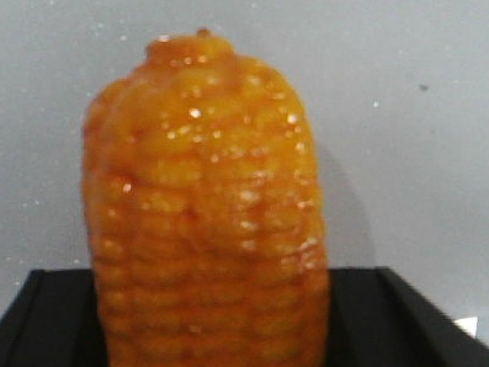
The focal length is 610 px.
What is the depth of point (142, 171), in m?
0.089
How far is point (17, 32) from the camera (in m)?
0.144
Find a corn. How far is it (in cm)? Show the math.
Pixel: (200, 189)
Edge pixels: (94, 259), (322, 241)
Apparent size = sqrt((322 - 94)**2 + (259 - 241)**2) = 229 px
True size ~ 3.6 cm
Depth = focal length * true size / apparent size = 610 * 3.6 / 229 = 9.6 cm
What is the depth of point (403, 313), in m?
0.095
